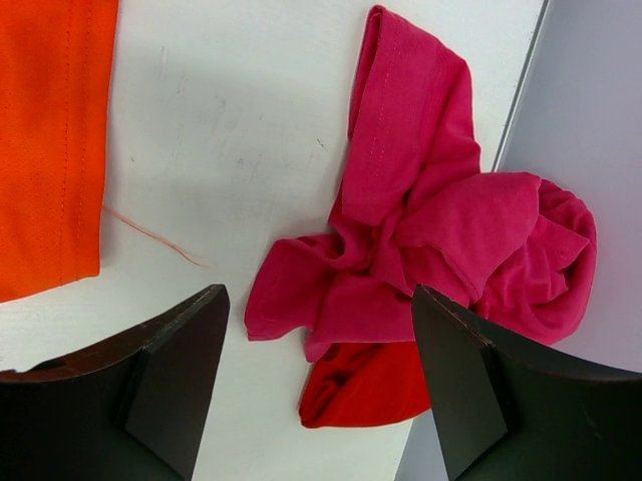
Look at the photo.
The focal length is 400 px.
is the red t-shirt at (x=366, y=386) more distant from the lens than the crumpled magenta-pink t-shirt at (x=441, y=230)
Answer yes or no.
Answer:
yes
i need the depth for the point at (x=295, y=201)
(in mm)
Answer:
251 millimeters
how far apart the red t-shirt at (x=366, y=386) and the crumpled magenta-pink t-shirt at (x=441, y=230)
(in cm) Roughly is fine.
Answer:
13 centimeters
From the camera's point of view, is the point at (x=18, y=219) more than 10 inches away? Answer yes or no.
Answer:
no
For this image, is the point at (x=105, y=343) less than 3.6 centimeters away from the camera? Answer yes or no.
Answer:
no
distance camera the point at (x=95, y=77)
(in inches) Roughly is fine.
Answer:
7 inches
